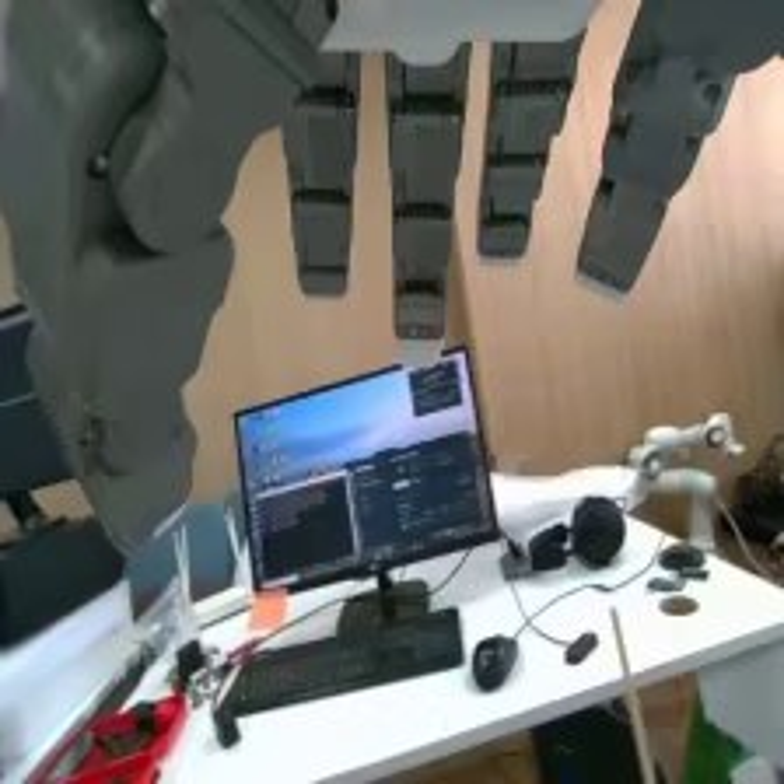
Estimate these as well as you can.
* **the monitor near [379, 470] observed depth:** 1.036 m
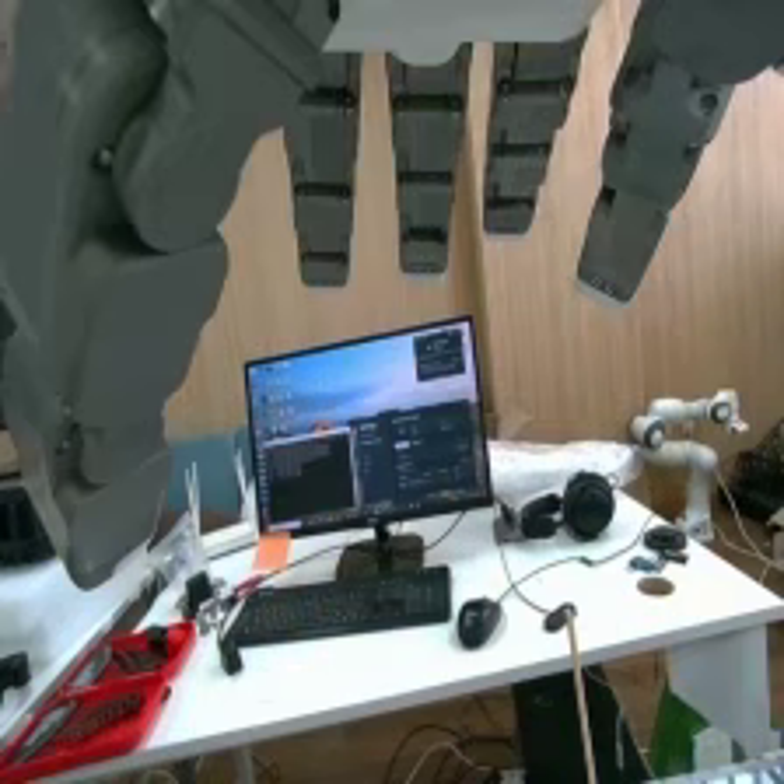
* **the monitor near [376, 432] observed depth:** 1.081 m
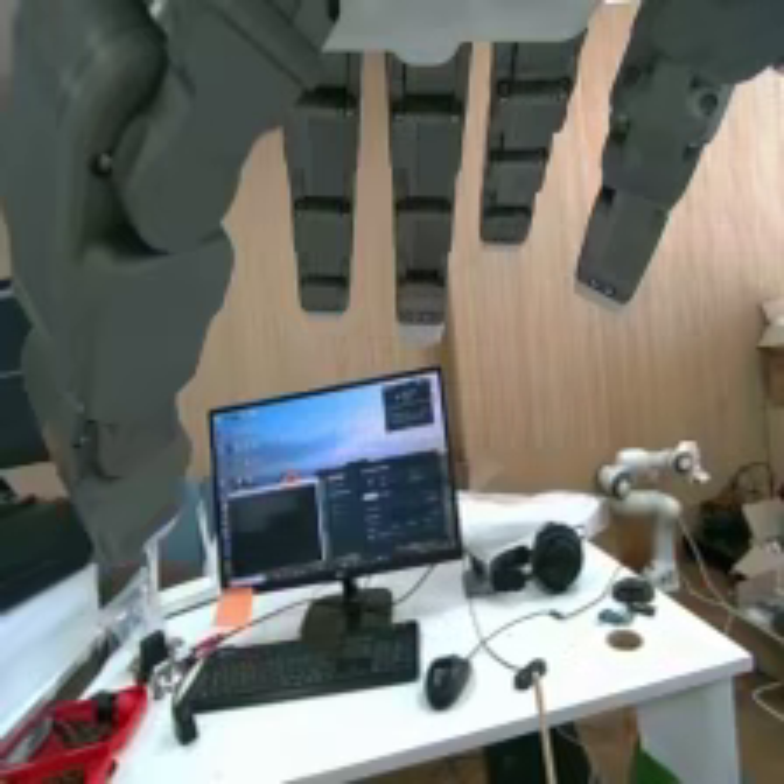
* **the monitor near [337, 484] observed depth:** 1.061 m
